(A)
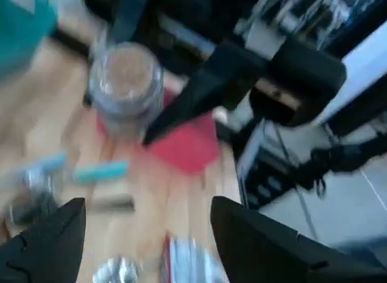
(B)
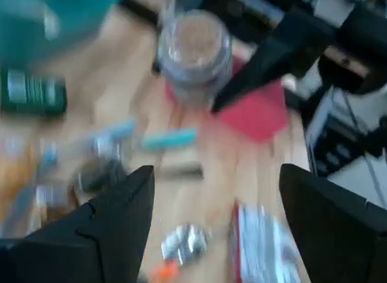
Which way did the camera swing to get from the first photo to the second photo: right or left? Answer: left
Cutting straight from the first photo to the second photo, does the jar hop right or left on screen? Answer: right
